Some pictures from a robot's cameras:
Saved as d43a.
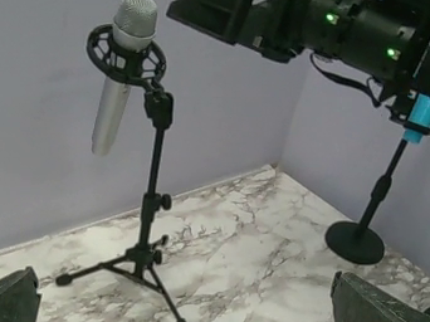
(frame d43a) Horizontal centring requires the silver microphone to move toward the right.
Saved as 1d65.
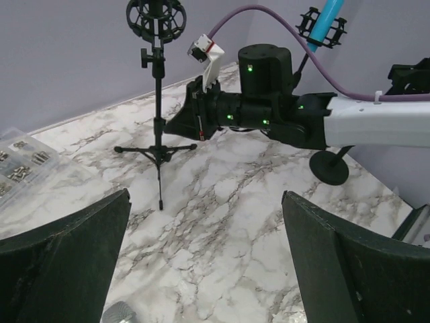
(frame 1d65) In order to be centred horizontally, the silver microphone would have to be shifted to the right.
